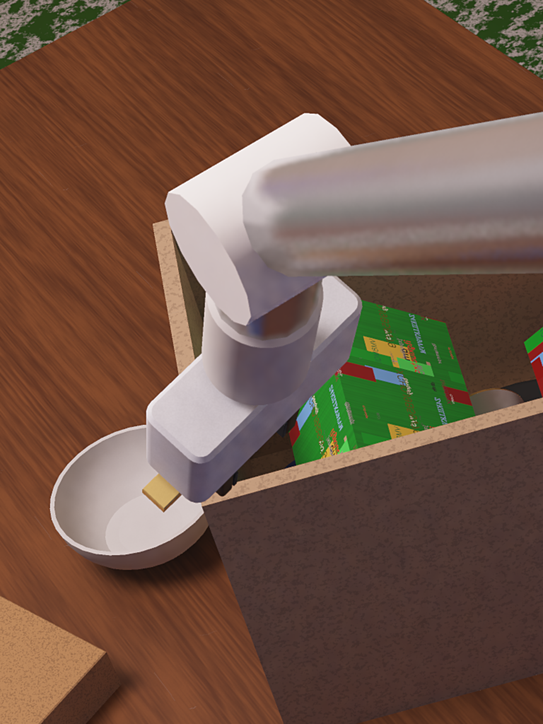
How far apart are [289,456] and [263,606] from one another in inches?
10.74

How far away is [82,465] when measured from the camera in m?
1.434

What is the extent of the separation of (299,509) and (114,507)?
33.4 centimetres

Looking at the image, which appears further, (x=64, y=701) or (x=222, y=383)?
(x=64, y=701)

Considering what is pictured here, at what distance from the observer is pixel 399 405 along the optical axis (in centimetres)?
123.0

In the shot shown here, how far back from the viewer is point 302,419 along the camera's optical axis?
1260 millimetres

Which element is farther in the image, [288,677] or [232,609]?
[232,609]

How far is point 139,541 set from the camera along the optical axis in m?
1.416

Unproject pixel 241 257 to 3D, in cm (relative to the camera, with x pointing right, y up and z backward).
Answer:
(-1.1, 3.8, -75.2)

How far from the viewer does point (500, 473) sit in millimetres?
1139

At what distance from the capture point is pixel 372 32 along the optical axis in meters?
1.807

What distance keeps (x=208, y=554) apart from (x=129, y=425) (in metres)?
0.154

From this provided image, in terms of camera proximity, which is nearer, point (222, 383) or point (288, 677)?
point (222, 383)

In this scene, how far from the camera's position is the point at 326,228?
0.675 metres

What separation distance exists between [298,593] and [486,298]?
0.301 metres

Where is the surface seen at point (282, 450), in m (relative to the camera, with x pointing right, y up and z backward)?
(0.008, -0.063, -1.449)

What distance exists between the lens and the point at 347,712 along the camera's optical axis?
125.7 cm

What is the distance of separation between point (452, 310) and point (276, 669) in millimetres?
300

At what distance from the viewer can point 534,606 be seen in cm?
121.8

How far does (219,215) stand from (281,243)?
0.134ft

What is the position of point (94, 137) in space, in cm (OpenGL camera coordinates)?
(-15.6, 19.7, -178.9)

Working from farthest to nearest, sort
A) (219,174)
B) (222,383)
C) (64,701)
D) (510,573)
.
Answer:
1. (64,701)
2. (510,573)
3. (222,383)
4. (219,174)

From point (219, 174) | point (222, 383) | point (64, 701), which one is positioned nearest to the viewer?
point (219, 174)
